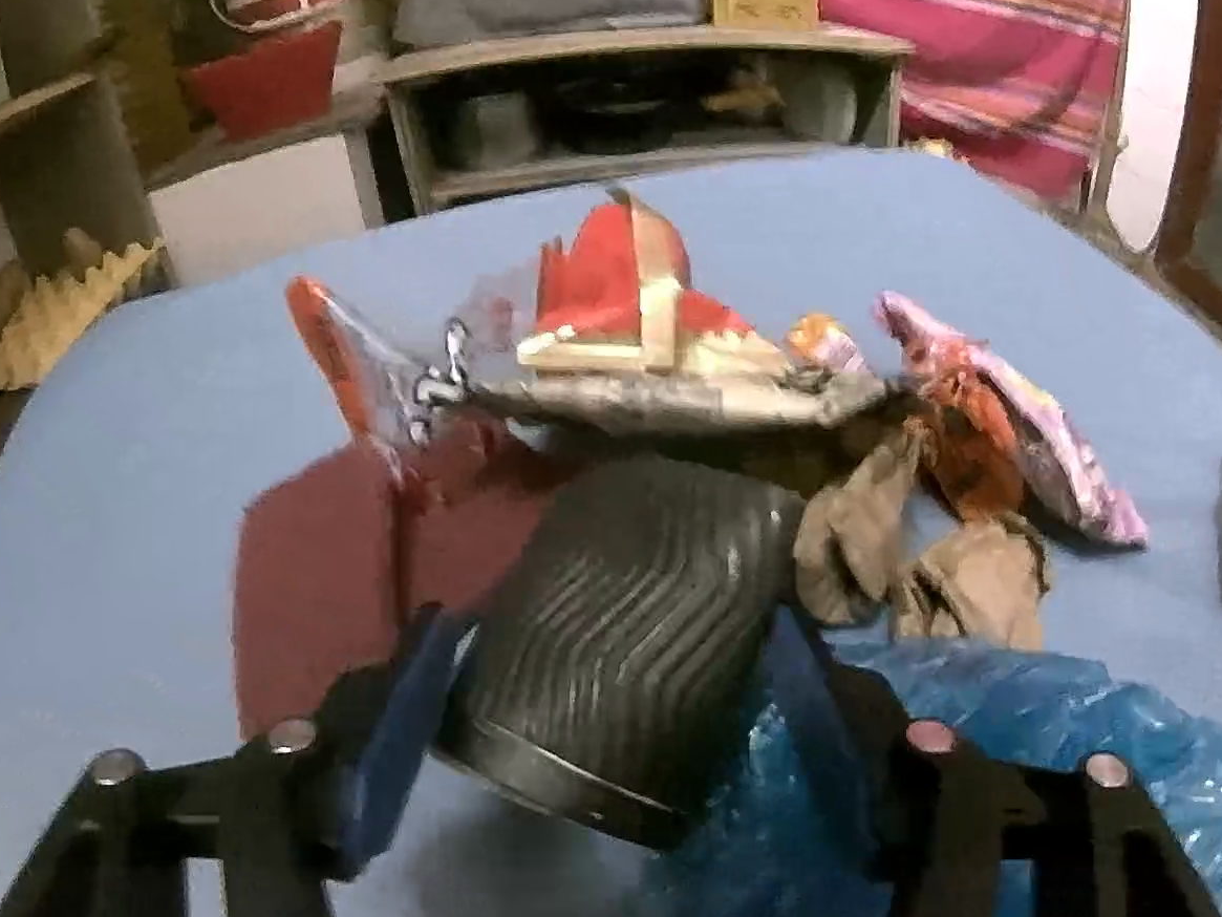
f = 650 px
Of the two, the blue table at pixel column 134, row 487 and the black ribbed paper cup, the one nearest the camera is the black ribbed paper cup.
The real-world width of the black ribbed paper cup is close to 2in.
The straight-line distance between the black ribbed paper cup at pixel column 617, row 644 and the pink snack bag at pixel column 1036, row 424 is 5in.
